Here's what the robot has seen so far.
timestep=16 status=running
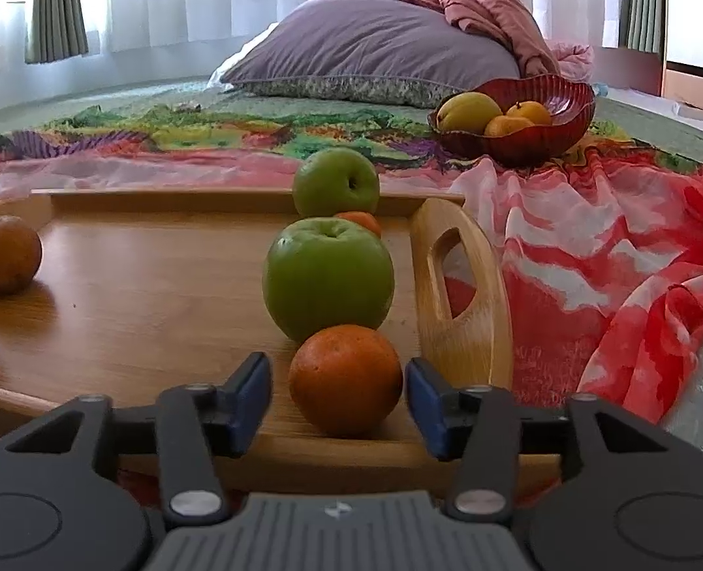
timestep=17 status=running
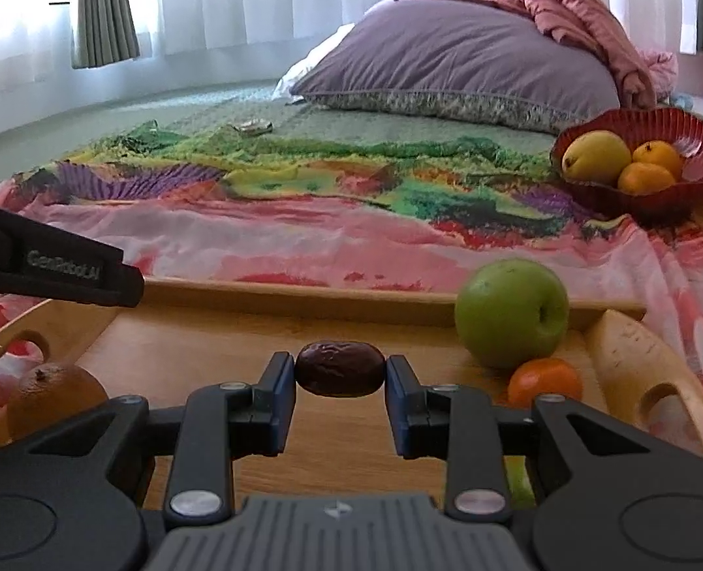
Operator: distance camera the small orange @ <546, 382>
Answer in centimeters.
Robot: 19.9 cm
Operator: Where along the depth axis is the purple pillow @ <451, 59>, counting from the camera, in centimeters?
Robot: 81.9 cm
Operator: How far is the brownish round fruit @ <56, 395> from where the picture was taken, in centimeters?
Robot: 17.2 cm
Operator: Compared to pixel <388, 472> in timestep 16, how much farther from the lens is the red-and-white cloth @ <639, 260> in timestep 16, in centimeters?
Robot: 15.3 cm
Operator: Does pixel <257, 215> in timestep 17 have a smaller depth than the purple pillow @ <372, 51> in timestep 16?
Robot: Yes
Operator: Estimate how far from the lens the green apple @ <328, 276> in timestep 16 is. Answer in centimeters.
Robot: 19.4 cm
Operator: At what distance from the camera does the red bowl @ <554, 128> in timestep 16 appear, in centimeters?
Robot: 47.5 cm
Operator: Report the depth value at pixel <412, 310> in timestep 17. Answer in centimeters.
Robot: 27.8 cm
